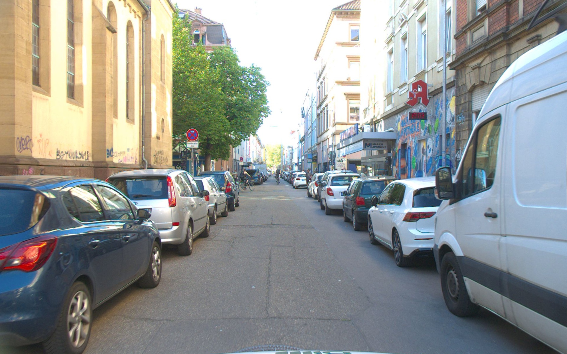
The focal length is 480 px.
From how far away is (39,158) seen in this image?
516 inches

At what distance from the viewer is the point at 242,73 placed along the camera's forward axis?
135ft

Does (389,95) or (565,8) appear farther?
(389,95)

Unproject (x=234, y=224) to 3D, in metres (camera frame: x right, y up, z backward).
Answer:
(-1.60, -1.42, -14.18)

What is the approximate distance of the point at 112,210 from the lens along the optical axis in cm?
503

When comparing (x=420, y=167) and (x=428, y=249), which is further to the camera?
(x=420, y=167)

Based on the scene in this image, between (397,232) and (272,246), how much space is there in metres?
2.55

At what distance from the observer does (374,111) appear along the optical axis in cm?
2803

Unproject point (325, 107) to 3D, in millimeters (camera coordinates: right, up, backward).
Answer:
(4297, 7383, -55036)

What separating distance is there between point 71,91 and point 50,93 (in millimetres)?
2339

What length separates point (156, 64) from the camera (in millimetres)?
24145

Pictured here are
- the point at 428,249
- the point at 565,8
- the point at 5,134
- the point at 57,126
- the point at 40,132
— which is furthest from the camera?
the point at 57,126

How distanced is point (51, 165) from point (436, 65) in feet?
43.8

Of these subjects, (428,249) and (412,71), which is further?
(412,71)

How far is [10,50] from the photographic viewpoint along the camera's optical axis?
11.1 meters

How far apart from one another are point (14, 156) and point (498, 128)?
10.6 metres

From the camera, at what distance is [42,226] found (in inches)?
144

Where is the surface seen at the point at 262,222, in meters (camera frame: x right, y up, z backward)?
(-0.76, -1.39, -14.28)

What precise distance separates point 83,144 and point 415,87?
12.0 meters

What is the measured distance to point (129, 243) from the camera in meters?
5.13

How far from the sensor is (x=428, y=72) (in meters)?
18.5

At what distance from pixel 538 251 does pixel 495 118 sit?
4.31 feet

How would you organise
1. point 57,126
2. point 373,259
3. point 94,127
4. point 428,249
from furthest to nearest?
point 94,127, point 57,126, point 373,259, point 428,249
